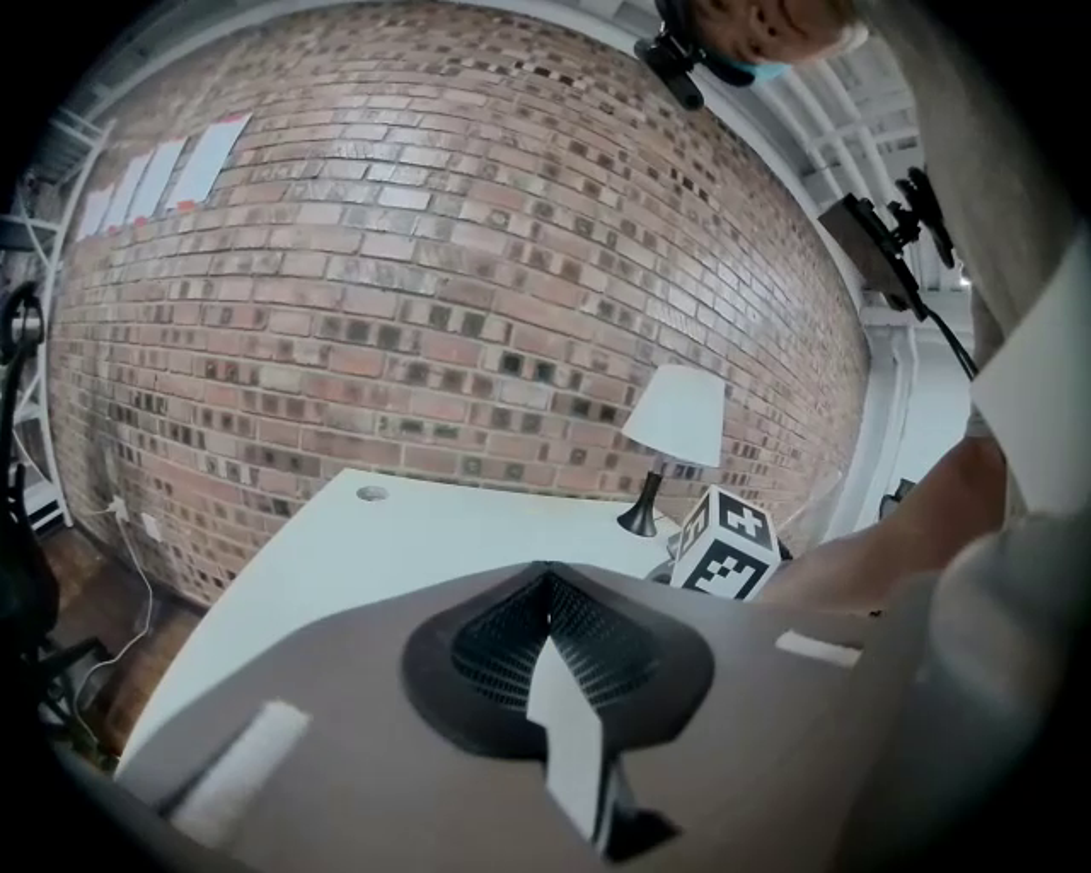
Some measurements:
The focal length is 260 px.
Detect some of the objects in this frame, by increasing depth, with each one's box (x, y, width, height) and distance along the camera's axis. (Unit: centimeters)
1. black and white marker cube: [672, 486, 109, 114], 15.4 cm
2. white table lamp: [617, 365, 109, 172], 44.1 cm

